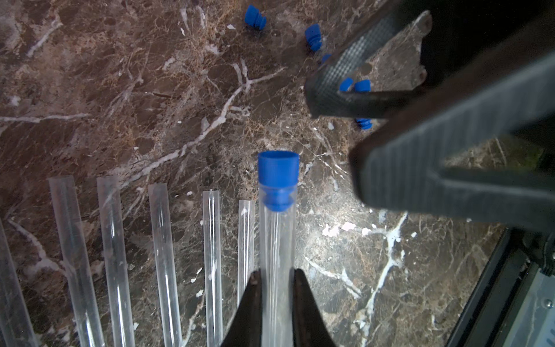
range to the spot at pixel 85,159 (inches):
6.9
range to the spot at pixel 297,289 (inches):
3.1
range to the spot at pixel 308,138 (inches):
8.2
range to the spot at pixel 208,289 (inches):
7.3
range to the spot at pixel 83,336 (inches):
6.6
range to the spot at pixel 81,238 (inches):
6.7
